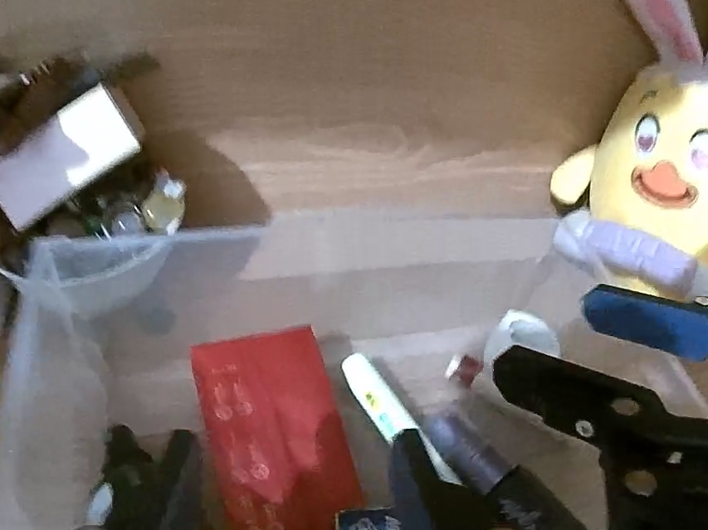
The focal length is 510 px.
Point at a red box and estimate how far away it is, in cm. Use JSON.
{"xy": [273, 426], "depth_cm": 19.8}
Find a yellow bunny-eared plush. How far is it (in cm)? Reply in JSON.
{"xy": [695, 192], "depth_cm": 22.5}
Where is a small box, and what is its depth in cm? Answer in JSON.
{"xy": [65, 158], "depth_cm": 20.0}
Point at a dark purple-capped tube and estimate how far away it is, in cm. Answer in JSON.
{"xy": [506, 491], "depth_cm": 18.3}
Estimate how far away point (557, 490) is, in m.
0.21
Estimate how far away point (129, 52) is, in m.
0.24
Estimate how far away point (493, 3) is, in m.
0.25
